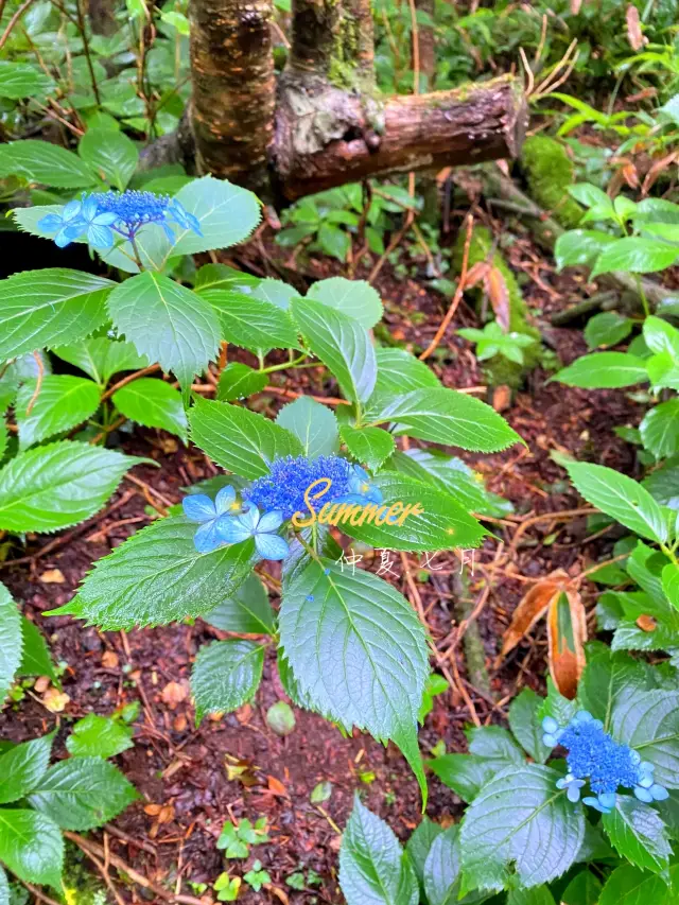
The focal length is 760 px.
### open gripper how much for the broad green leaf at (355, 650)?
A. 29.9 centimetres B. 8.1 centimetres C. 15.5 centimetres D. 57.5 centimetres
B. 8.1 centimetres

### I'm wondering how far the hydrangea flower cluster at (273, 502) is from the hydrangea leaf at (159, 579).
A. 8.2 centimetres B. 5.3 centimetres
A. 8.2 centimetres

